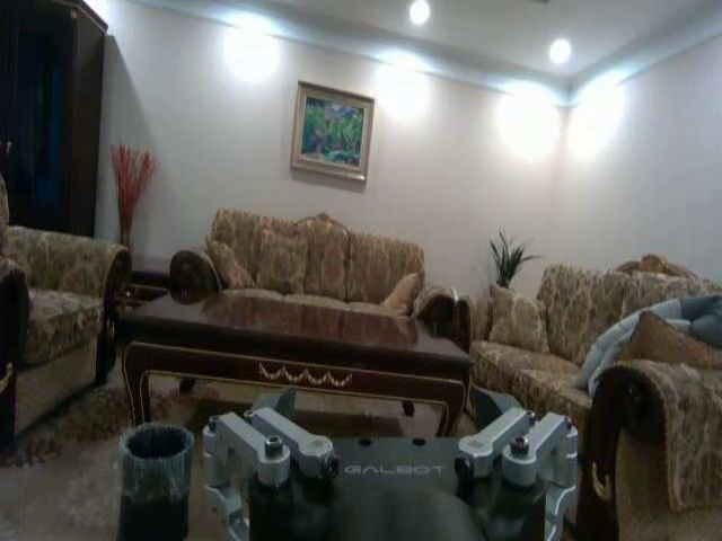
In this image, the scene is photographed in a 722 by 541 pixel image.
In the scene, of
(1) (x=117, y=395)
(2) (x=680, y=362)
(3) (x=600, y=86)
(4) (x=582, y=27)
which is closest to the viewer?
(2) (x=680, y=362)

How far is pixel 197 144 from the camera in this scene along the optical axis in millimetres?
3486

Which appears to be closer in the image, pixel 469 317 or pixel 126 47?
pixel 469 317

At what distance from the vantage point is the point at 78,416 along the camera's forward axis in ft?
6.151

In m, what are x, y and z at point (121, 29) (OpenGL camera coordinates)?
(-2.288, 1.716, -3.345)

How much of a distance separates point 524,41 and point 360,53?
1570 millimetres

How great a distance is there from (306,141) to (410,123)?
1081mm

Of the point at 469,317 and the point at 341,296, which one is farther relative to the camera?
the point at 341,296

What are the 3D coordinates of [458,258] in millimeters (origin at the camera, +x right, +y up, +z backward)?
(986, 141, -3927)

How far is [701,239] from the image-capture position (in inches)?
96.27

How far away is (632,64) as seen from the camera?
3.187 metres

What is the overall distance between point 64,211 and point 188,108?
1.239 meters

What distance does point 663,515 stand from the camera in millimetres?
1414

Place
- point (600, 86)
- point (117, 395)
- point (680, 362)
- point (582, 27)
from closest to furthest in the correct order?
point (680, 362), point (117, 395), point (582, 27), point (600, 86)

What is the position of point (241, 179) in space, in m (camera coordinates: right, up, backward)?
(-1.229, 0.710, -3.563)

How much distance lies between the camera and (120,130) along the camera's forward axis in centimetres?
338.0

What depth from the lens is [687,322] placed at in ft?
5.130

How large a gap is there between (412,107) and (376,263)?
131.5cm

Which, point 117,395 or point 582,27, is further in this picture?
point 582,27

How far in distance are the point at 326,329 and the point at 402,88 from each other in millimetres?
2546

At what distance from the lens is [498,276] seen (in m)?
3.810

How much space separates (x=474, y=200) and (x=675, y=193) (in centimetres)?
168.0

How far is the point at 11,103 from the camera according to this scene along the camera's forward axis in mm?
2932
